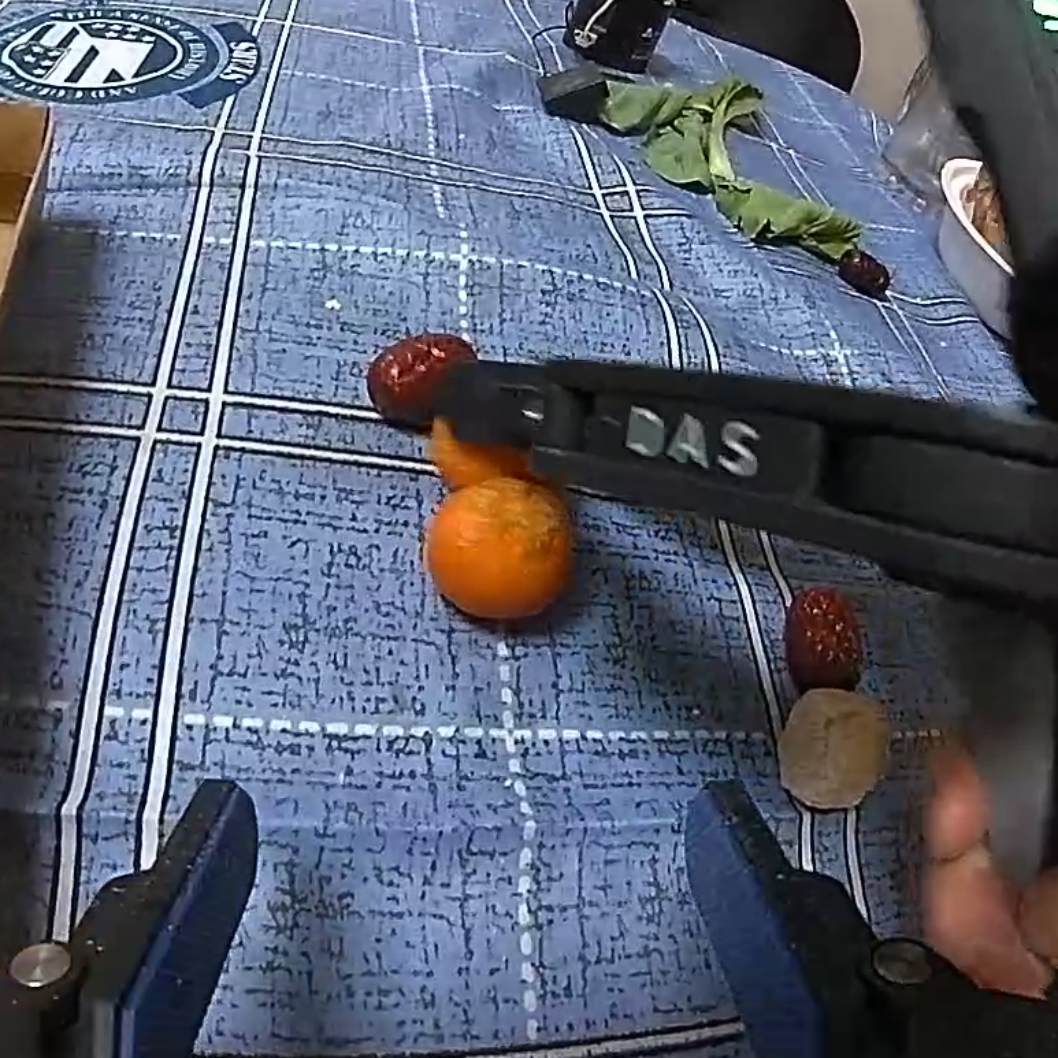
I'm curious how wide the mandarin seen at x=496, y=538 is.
1.2 in

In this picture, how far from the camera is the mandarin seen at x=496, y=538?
6.8 in

